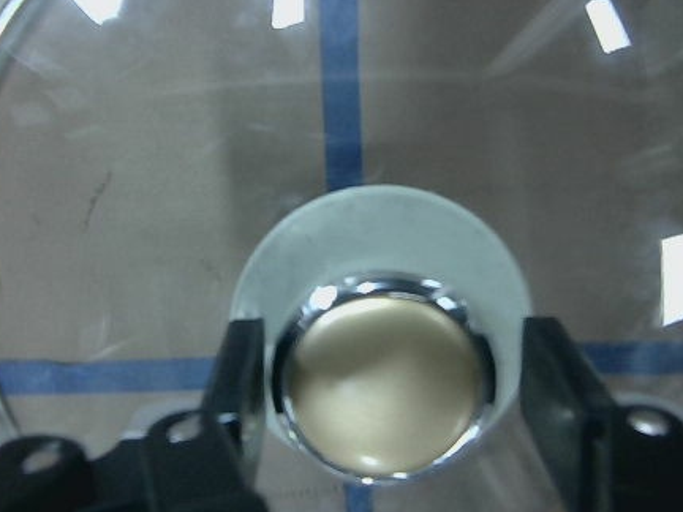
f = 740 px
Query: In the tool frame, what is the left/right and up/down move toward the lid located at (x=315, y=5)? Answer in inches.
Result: left 0.8 and up 3.0
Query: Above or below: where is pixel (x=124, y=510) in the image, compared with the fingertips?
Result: below
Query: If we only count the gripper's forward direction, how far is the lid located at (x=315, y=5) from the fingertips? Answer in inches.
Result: 1.6
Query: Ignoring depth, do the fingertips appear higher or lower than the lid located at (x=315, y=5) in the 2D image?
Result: lower
